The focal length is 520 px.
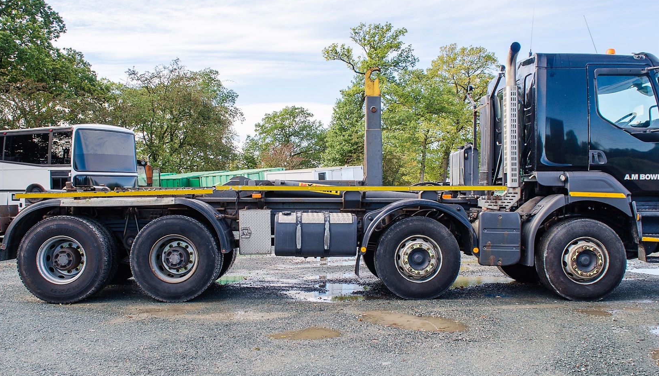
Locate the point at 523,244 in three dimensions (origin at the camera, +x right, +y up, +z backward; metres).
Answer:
(2.57, -0.74, -6.93)

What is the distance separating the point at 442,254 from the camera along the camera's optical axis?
6766 millimetres

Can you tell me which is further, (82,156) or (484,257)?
(82,156)

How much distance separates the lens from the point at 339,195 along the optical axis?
729 cm

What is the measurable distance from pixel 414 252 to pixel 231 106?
38.1m

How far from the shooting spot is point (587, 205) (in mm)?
7018

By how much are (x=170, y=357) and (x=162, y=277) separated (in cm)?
240

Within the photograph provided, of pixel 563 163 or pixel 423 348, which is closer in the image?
pixel 423 348

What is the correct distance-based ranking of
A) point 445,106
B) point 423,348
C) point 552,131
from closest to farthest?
1. point 423,348
2. point 552,131
3. point 445,106

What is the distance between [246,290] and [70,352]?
3.17 m

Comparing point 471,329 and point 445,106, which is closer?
point 471,329

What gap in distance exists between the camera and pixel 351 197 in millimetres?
7200

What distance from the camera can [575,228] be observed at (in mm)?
6660

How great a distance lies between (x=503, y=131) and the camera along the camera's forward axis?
23.6 feet

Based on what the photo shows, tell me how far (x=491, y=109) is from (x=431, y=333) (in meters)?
3.95

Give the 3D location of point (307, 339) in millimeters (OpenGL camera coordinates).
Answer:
(-216, -1474, -5098)

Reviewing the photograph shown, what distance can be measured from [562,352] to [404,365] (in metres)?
1.49

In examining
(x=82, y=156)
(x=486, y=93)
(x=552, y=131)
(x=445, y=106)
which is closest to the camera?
(x=552, y=131)

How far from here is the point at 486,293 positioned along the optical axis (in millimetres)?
7434

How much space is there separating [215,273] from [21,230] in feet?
9.17

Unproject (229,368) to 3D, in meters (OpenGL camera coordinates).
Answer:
(-0.82, -1.48, -4.31)

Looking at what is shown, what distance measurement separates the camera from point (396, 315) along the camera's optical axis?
606cm

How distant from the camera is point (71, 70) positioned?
1084 inches
